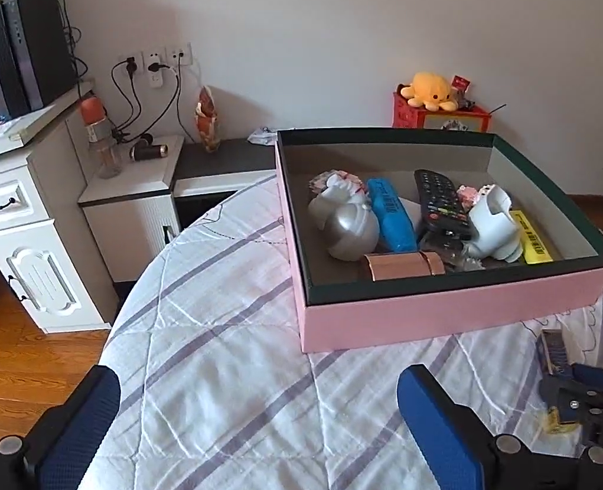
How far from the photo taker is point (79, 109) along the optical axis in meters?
0.943

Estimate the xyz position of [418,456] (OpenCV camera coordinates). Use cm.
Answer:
(7.0, 11.6, 17.3)

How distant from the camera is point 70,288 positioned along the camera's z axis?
0.955 meters

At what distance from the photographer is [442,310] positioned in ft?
0.736

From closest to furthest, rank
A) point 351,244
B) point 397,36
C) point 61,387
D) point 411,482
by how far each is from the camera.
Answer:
point 411,482 < point 351,244 < point 61,387 < point 397,36

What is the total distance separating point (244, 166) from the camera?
1128 millimetres

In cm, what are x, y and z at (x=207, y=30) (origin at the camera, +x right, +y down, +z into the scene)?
(-29.6, -74.2, 106.1)

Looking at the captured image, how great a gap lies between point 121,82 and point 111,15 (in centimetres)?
26.5

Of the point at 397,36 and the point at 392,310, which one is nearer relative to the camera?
the point at 392,310

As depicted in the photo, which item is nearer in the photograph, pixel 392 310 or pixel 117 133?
pixel 392 310

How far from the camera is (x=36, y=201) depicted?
74.9 cm

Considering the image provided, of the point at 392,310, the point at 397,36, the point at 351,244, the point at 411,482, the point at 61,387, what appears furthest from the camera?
the point at 397,36

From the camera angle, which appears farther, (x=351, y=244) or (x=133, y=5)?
(x=133, y=5)

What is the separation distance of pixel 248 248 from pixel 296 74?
1095mm

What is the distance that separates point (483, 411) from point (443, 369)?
41 mm

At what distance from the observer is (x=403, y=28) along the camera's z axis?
114.9 centimetres

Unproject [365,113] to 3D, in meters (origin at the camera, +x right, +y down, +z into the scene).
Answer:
(0.260, -0.512, 1.348)

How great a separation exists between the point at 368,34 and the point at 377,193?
1.121 metres

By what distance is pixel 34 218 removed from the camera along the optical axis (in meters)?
0.780

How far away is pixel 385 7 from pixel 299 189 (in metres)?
1.124

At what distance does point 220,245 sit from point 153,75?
1.077m

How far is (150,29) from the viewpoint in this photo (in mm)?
1013

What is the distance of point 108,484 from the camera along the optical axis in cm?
15.0
